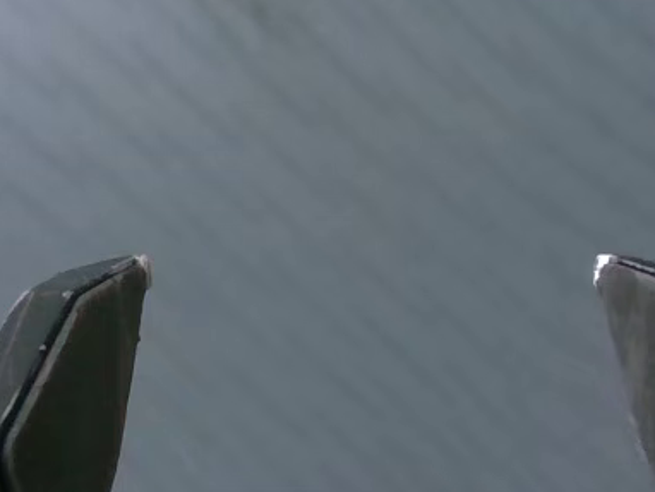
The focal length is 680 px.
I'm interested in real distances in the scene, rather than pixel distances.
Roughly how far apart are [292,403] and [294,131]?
88mm

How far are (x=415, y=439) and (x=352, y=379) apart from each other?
2.9 cm

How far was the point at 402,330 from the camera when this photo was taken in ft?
0.726

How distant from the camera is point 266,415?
223 millimetres

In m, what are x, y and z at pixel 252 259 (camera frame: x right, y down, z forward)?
(-0.024, 0.004, 0.217)

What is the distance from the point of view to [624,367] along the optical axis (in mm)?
98

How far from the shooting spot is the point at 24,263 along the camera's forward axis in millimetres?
215

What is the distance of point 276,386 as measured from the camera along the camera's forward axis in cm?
22.2

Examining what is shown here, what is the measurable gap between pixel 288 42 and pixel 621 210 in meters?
0.122

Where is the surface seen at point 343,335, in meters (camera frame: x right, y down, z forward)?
(0.005, 0.029, 0.221)

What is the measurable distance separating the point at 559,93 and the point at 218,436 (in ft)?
0.515

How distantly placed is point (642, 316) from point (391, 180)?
128 millimetres

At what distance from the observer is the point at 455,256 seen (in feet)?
0.717

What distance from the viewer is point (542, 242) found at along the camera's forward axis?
22.0cm

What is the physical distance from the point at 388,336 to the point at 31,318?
157mm

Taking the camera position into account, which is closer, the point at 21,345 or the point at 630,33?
the point at 21,345

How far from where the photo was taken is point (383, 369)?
0.731ft

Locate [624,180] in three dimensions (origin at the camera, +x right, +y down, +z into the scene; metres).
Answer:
(0.098, -0.022, 0.223)

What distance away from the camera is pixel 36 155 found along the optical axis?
0.211 m

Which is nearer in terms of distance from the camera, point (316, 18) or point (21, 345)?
point (21, 345)
